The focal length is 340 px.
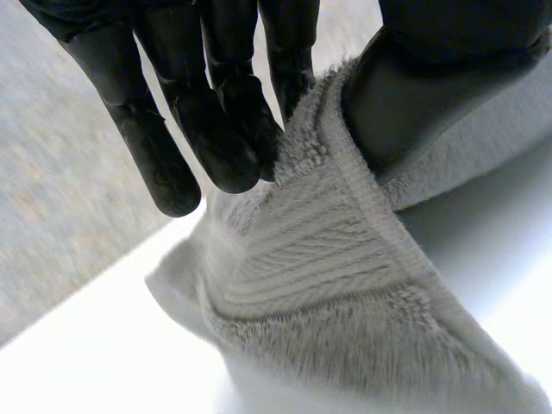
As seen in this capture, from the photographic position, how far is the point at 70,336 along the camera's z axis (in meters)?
0.430

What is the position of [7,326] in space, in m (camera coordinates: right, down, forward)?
(-0.415, 0.180, 0.517)

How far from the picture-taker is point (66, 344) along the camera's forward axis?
1.356ft

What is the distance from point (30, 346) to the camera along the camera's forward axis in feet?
1.524

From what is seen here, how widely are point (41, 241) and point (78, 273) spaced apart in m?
0.076

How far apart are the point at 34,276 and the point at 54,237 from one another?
67 mm

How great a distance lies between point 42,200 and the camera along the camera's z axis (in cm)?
52.8

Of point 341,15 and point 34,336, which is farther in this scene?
point 341,15

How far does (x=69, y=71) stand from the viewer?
532 mm

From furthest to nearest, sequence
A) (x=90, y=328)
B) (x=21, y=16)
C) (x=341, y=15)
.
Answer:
(x=341, y=15) → (x=21, y=16) → (x=90, y=328)

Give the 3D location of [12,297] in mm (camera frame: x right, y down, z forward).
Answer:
(-408, 136, 518)

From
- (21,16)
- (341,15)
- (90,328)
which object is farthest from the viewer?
(341,15)

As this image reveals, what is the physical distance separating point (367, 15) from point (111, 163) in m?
0.696

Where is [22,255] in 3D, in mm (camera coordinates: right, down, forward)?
(-394, 71, 520)

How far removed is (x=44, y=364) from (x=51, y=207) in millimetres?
247

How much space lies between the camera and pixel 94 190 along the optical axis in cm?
56.3

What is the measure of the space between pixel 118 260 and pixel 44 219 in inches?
5.12

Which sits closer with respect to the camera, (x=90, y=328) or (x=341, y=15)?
(x=90, y=328)

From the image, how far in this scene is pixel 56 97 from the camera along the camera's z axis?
527mm

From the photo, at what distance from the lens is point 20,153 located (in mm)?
509

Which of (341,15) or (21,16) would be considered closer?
(21,16)

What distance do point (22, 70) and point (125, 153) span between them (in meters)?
0.182

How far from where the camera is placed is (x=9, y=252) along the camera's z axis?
0.512 metres
